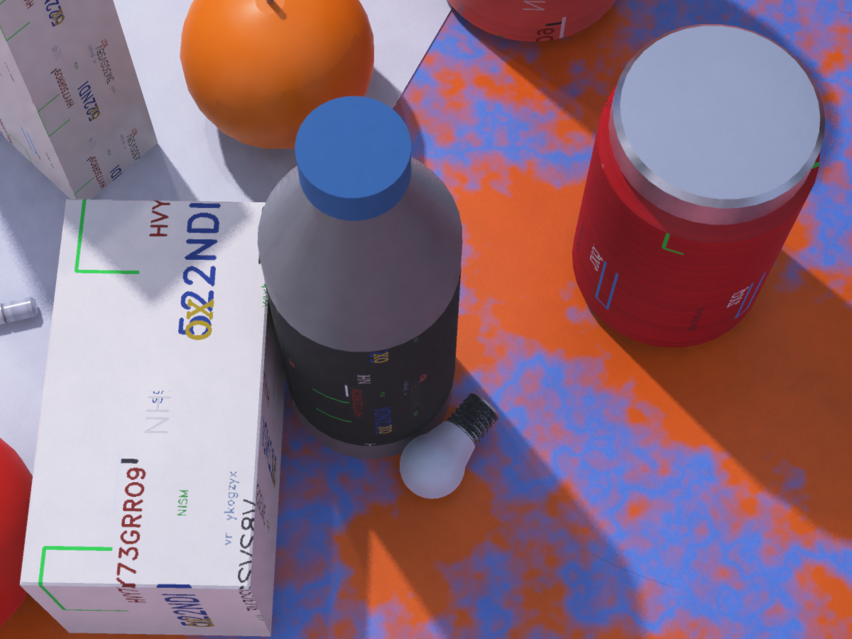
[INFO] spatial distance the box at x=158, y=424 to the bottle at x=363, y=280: 9.3 cm.
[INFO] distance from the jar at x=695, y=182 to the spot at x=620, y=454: 12.4 cm.
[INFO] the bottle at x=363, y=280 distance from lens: 42.4 cm.
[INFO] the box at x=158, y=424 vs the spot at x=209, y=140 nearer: The box at x=158, y=424.
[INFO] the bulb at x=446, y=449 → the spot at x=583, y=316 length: 8.0 cm.
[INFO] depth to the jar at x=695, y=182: 46.2 cm.
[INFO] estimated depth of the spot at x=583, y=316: 56.7 cm.
